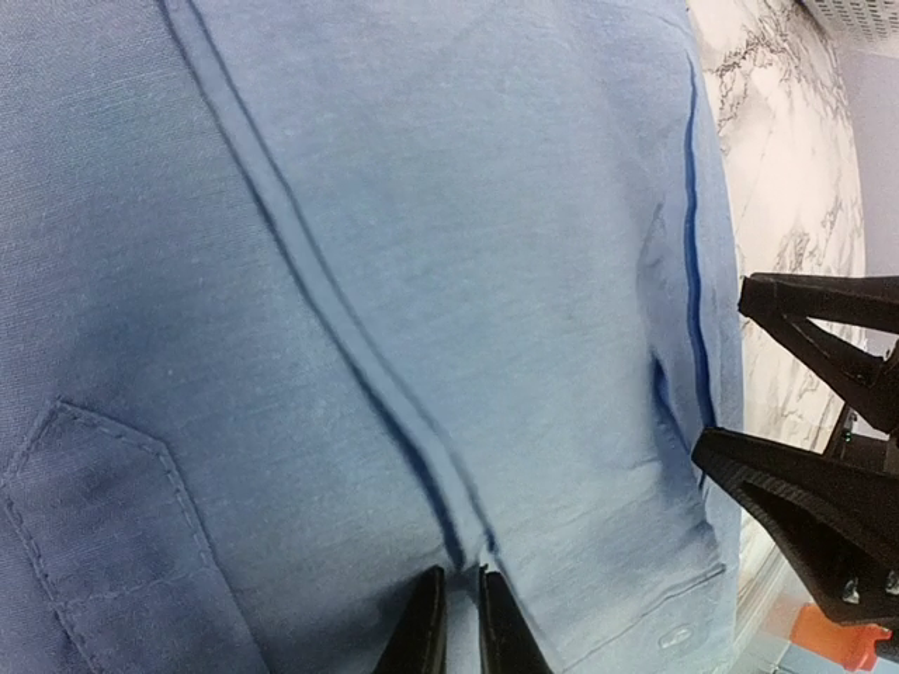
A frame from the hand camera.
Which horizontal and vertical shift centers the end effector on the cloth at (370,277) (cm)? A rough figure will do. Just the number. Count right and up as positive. -2, 7
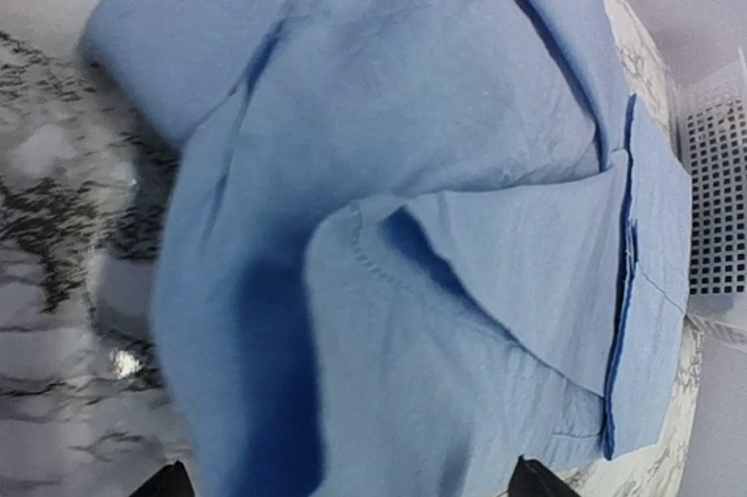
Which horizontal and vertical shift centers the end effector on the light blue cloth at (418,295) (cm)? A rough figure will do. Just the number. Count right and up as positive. 2, 2
